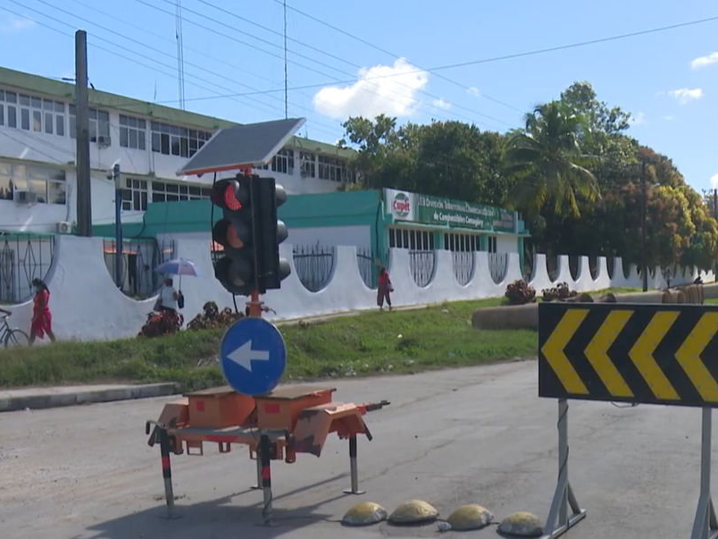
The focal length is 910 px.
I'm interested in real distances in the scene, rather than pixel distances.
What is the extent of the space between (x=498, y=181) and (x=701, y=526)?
160 ft

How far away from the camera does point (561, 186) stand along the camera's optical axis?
47.0m

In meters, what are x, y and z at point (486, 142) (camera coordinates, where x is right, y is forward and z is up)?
(7.79, 55.48, 7.77)

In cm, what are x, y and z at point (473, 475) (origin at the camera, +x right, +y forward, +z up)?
(101, 799, -182)

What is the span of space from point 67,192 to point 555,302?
1621 inches

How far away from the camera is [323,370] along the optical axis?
690 inches

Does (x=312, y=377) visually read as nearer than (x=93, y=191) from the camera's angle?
Yes

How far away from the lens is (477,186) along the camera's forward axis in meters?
52.1

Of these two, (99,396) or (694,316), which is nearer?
(694,316)

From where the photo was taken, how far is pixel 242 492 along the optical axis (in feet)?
25.5

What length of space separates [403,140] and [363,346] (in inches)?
1796

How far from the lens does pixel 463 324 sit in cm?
2760

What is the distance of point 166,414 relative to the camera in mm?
7464

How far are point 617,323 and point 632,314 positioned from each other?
12 cm

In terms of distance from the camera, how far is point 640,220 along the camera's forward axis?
5617 centimetres

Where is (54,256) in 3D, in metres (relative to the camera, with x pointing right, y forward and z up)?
(-6.31, 18.99, 0.26)

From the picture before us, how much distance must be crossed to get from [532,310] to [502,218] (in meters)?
22.6

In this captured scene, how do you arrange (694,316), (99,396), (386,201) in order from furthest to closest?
(386,201) → (99,396) → (694,316)

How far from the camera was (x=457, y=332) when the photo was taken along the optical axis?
77.3 feet

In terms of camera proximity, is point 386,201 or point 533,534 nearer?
point 533,534

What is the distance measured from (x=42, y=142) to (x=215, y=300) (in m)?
23.2

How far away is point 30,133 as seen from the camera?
42205 millimetres

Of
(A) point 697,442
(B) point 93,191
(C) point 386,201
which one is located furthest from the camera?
(B) point 93,191
